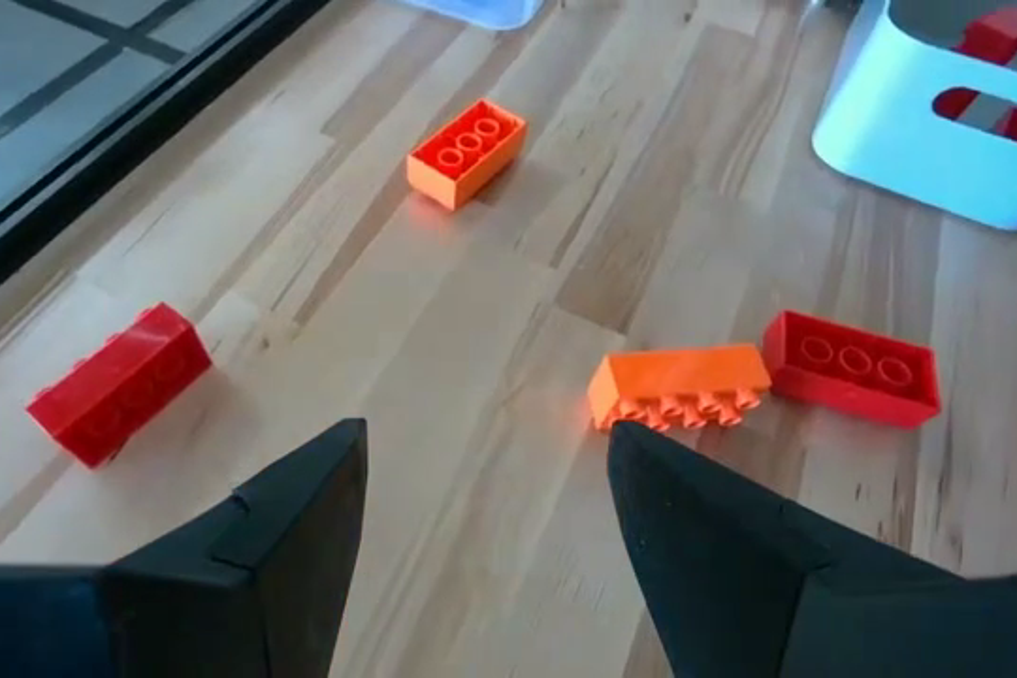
Operator: If the arm carries something sideways from the lone red brick located at [115, 383] to the orange brick located at [678, 385], which direction does it move across the picture, left or right?
Options: left | right
Robot: right
Operator: If something struck the orange brick located at [678, 385] on its left as seen in the photo, would the orange brick located at [678, 385] move toward the middle or the edge of the frame?
Options: the edge | the middle
Robot: the edge
